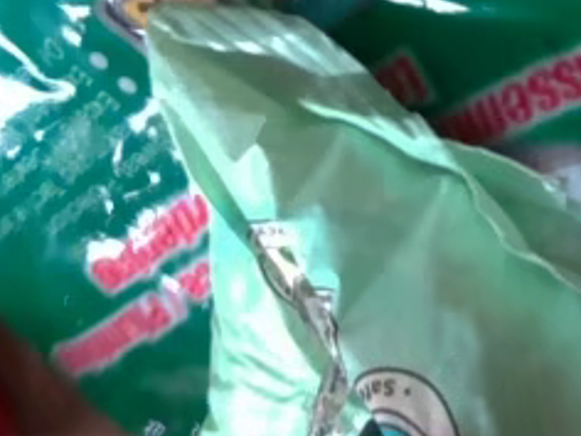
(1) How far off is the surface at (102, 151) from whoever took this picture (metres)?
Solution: Approximately 0.13m
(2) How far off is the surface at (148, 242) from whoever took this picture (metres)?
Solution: Approximately 0.14m
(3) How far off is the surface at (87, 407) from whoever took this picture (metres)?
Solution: Approximately 0.20m
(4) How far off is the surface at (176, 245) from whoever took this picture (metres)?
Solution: Approximately 0.14m
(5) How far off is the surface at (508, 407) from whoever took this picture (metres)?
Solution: Approximately 0.07m
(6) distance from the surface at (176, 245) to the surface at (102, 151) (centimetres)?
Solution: Approximately 2cm
